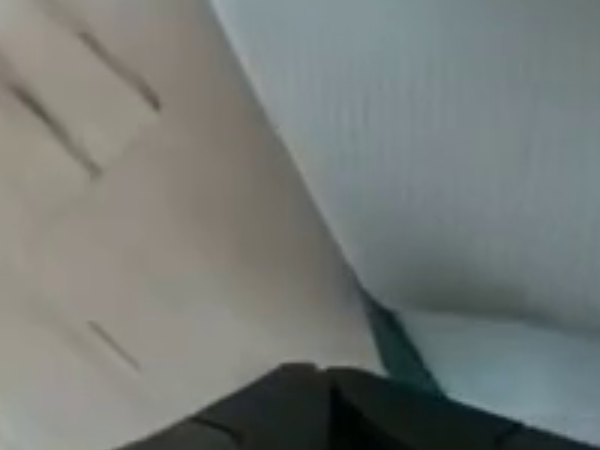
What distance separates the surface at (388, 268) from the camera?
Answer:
approximately 11.7 centimeters
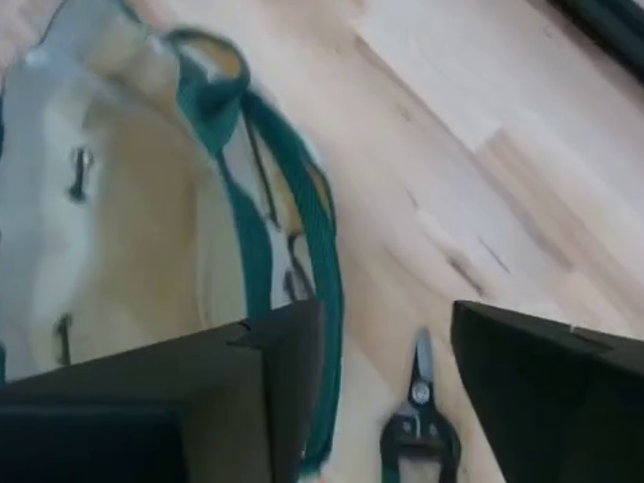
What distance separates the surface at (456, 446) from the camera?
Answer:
approximately 24.8 centimeters
